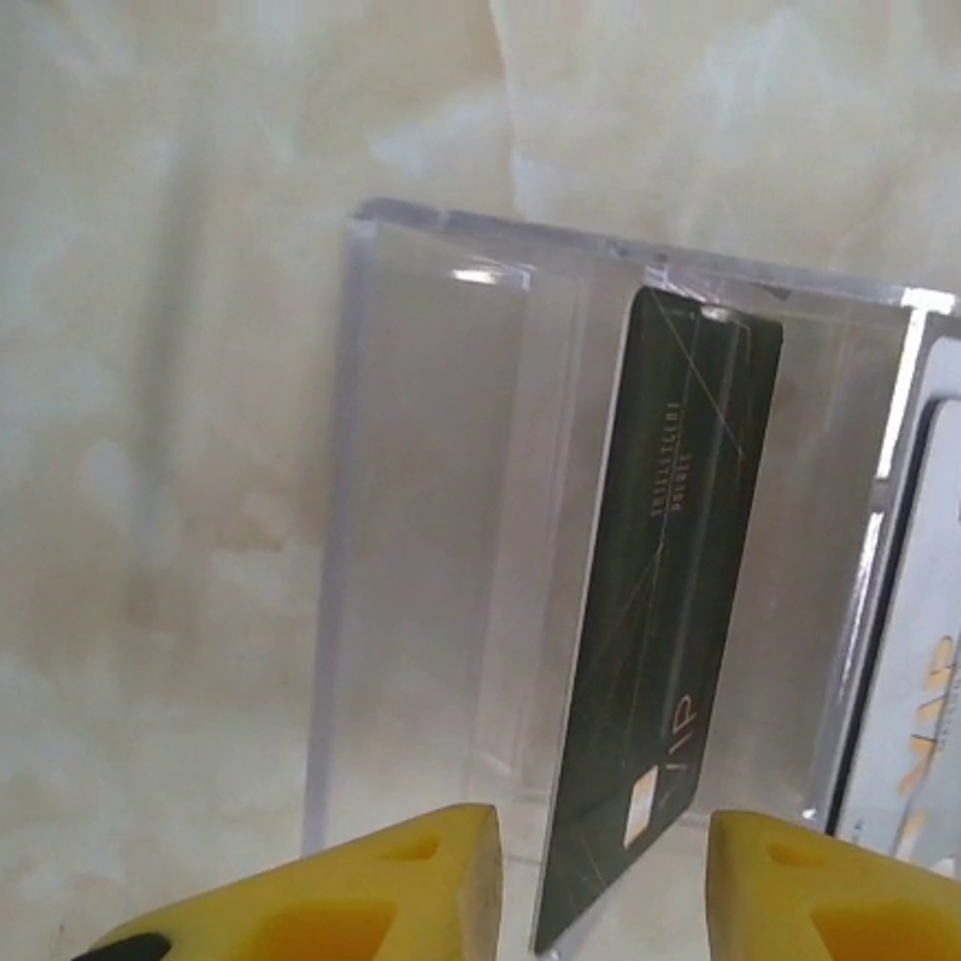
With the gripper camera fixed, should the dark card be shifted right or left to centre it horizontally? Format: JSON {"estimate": "left"}
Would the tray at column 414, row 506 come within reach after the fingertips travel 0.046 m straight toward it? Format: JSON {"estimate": false}
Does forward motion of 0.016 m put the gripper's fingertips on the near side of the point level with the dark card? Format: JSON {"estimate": true}
